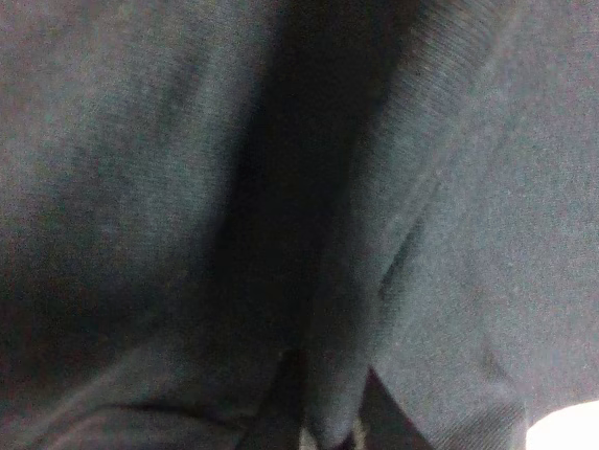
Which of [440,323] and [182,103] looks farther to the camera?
[440,323]

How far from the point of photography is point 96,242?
100 mm

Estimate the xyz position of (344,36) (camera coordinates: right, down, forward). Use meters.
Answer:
(0.008, -0.032, 0.109)

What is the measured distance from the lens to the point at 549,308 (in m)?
0.15

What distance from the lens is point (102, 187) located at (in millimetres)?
98

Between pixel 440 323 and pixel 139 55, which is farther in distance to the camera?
pixel 440 323

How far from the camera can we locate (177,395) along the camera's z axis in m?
0.12

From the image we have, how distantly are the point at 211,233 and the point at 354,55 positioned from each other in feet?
0.13

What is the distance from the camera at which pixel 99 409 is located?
0.10m

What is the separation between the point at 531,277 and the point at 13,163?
0.370 ft

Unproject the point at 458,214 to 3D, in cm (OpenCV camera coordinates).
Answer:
(3.3, -0.2, 13.3)

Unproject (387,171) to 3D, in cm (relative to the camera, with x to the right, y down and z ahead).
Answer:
(1.5, -0.9, 11.2)

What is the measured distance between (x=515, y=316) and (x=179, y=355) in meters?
0.08

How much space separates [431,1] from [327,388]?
0.07 m

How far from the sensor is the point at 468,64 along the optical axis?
0.11 m

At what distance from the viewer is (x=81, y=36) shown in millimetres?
90

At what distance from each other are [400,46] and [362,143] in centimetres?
1.7

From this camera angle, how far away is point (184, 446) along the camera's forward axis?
4.71 inches

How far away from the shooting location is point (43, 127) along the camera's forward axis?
0.300 feet
